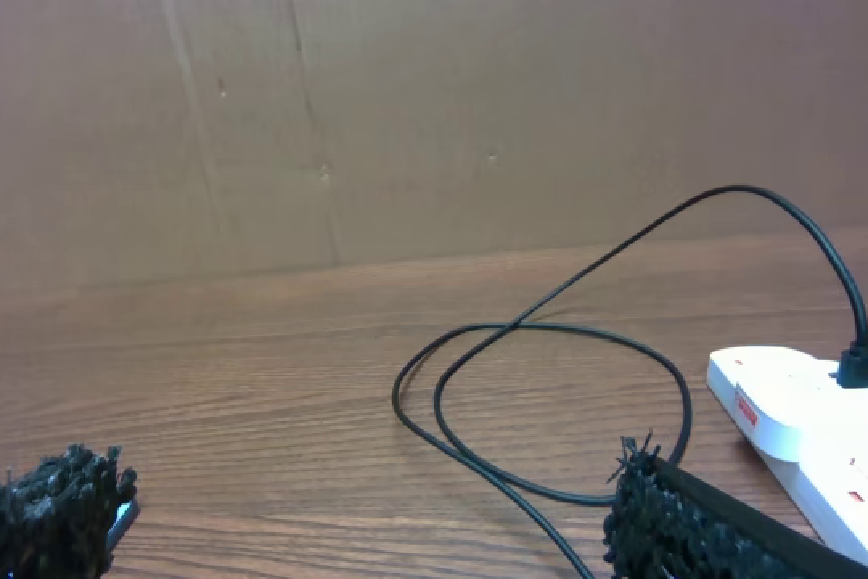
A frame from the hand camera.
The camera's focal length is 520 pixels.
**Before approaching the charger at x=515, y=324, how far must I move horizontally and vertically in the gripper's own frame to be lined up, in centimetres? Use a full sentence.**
To line the gripper up with the charger at x=515, y=324 in its own frame, it should move 12.8 cm right and 15.4 cm down.

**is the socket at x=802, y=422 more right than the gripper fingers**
yes

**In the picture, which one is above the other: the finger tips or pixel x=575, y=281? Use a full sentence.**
Pixel x=575, y=281 appears above the finger tips in the picture.

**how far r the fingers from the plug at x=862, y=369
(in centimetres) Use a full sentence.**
From the fingertips, the distance to the plug at x=862, y=369 comes to 29.4 cm.

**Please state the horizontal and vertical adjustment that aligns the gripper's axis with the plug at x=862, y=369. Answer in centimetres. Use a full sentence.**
In the gripper frame, pointing the fingers straight at the plug at x=862, y=369 calls for a shift of 24.4 cm right and 7.3 cm down.

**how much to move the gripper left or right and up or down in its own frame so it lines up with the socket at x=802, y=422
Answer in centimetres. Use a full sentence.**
The alignment correction needed for the socket at x=802, y=422 in the gripper's frame is 21.4 cm right and 9.6 cm down.

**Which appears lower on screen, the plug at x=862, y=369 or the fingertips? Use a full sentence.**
In the image, the fingertips appear lower than the plug at x=862, y=369.

